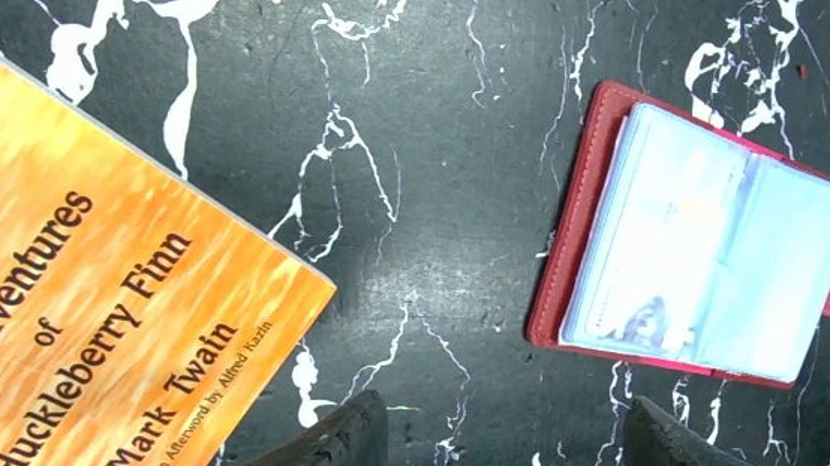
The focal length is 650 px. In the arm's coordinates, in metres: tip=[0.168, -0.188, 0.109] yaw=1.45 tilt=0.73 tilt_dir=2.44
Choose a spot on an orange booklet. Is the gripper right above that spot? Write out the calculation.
Orange booklet: at (102, 313)
Going straight down, the gripper lands at: (386, 313)
Offset right in the image: about -0.083 m
Offset up in the image: about 0.014 m
Image right, in the arm's axes = (cos(yaw), sin(yaw)) = (cos(1.45), sin(1.45)) = (0.121, 0.993)
Image up, in the arm's axes = (-sin(yaw), cos(yaw)) = (-0.993, 0.121)
Move = offset right * image right + offset up * image up = -0.083 * (0.121, 0.993) + 0.014 * (-0.993, 0.121) = (-0.024, -0.081) m
New position = tip + move = (0.168, -0.188) + (-0.024, -0.081) = (0.144, -0.269) m
Distance to move = sqrt((-0.024)^2 + (-0.081)^2) = 0.084 m
Lined up (within 0.02 m)? 0.084 >= 0.02, so no
